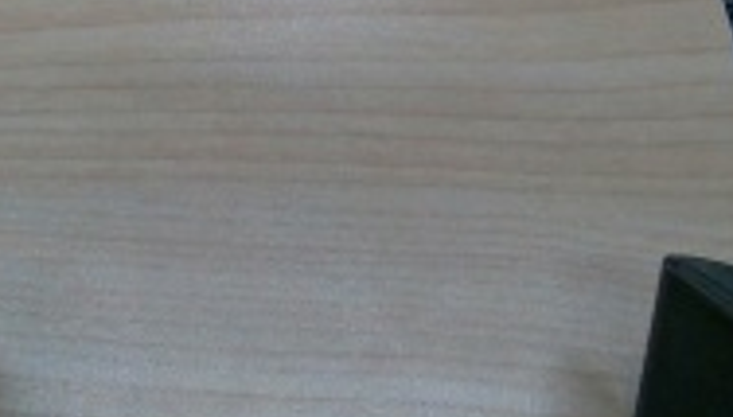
A string stretched from the spot at pixel (x=695, y=161) to the spot at pixel (x=582, y=165) would measure 0.016 m.
Taking depth into account, the spot at pixel (x=200, y=290) and the spot at pixel (x=465, y=383) are 0.035 m apart.
The distance from the spot at pixel (x=469, y=29) to the spot at pixel (x=48, y=263) is 0.074 m.
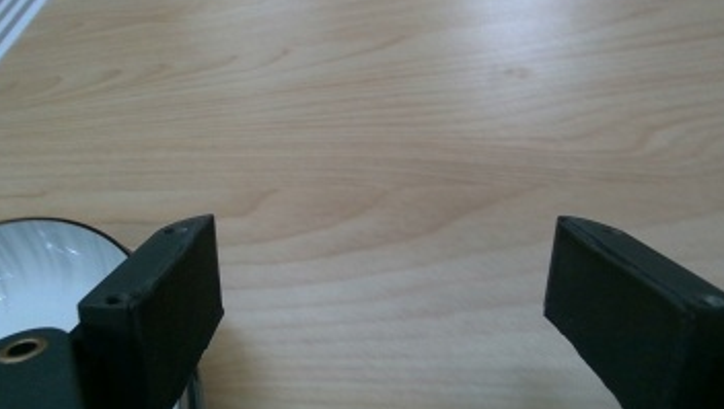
A string stretched from the spot at pixel (x=478, y=128) to the spot at pixel (x=29, y=290) would measure 0.189 m.
Taking depth into account, the spot at pixel (x=219, y=68) and the spot at pixel (x=657, y=220) are 0.227 m apart.
The distance from the spot at pixel (x=576, y=97) to the spot at pixel (x=720, y=317) is 0.145 m.
